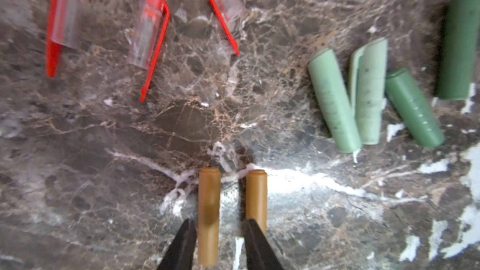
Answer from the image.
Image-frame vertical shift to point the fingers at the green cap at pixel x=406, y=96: Up.
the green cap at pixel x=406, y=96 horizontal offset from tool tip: 4.6 inches to the right.
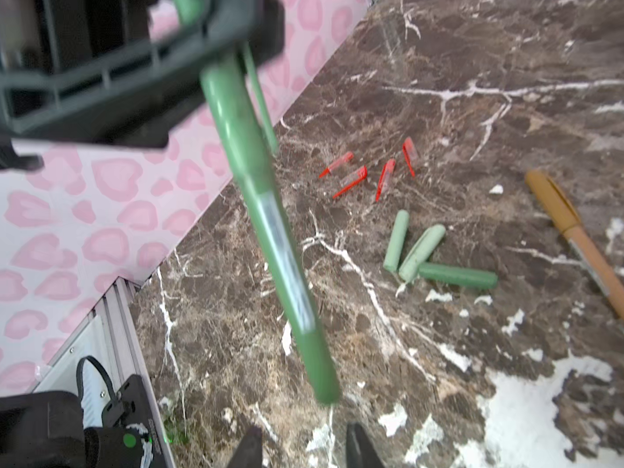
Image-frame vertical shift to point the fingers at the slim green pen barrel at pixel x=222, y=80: Up.
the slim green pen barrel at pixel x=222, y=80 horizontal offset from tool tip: 0.9 inches to the left.
